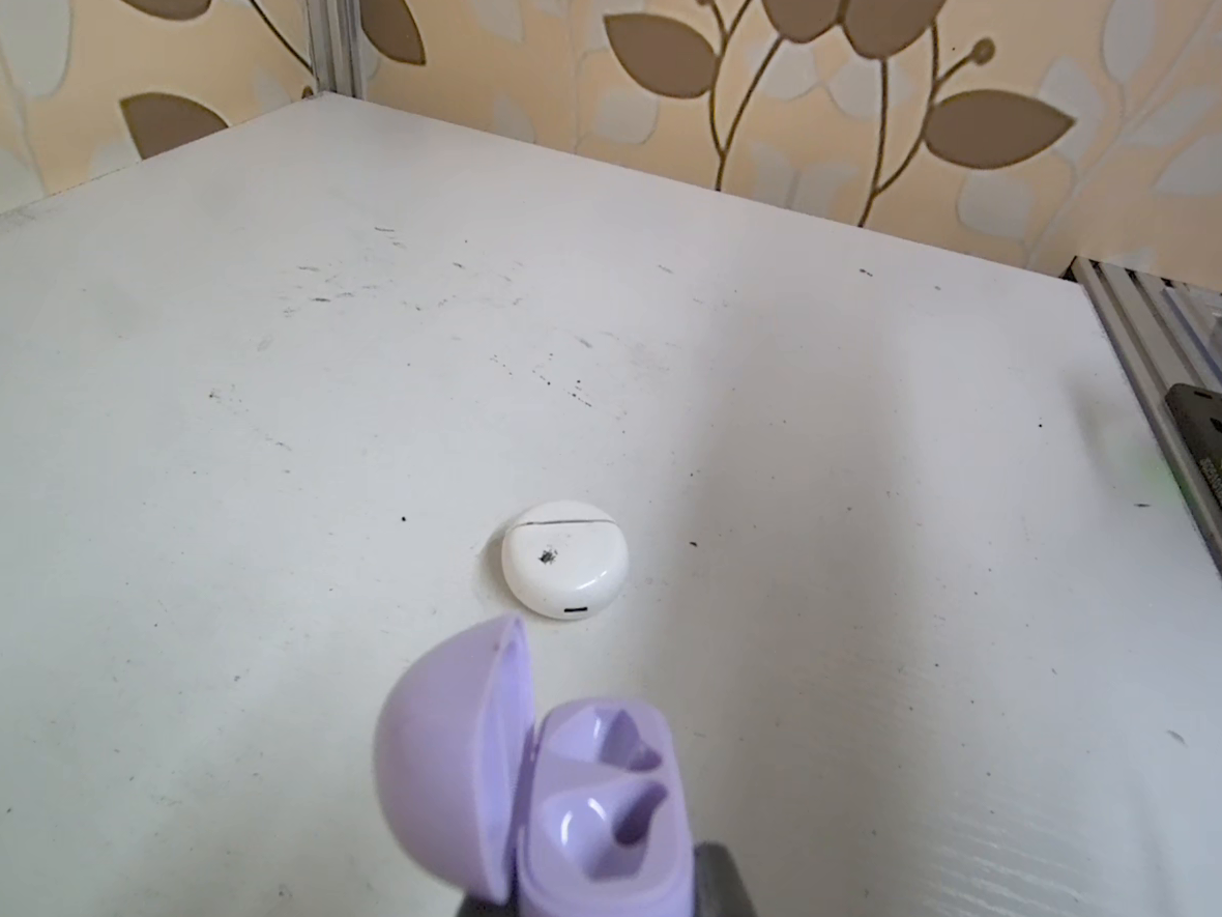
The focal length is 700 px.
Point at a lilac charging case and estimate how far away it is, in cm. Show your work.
Location: (558, 812)
Edges: (482, 898), (673, 759)
Span in pixels = √((673 − 482)² + (898 − 759)²) = 236 px
Physical span ≈ 2.7 cm
Distance = focal length × physical span / span in pixels = 700 × 2.7 / 236 = 8.0 cm
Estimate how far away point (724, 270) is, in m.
0.498
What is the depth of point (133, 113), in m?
0.526
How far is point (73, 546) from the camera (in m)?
0.259
